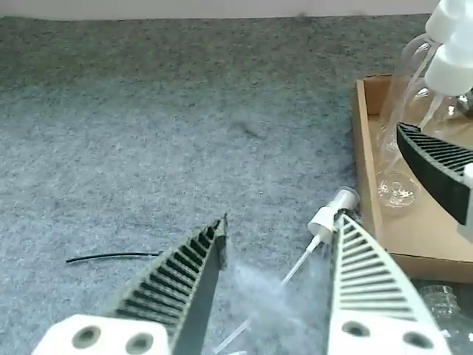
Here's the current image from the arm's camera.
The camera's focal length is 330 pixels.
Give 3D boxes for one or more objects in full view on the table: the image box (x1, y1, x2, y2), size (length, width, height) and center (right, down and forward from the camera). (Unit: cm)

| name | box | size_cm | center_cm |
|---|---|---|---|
| white spray nozzle | [307, 187, 360, 244] | [4.6, 1.8, 2.1] | [7.2, 2.8, 24.6] |

